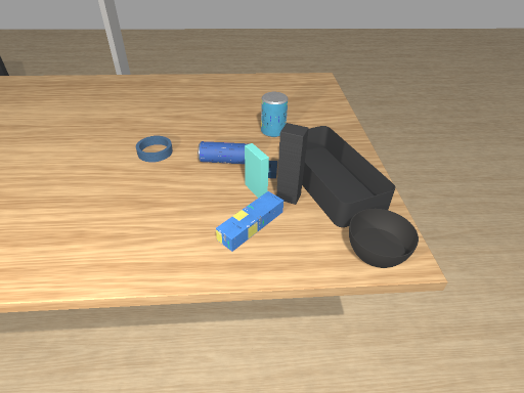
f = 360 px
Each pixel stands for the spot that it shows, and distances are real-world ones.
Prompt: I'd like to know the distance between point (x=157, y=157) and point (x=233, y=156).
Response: 20.4 cm.

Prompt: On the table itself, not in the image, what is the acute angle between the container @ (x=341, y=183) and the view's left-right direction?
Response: 66°.

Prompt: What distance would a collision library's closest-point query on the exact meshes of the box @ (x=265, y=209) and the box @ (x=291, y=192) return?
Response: 2.3 cm.

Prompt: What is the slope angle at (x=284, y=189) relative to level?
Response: 90°.

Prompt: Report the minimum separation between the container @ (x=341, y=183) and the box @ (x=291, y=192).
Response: 1.9 cm.

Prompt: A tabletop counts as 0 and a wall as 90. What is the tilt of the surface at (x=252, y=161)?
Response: 89°.

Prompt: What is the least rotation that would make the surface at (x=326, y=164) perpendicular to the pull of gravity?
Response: 0°.

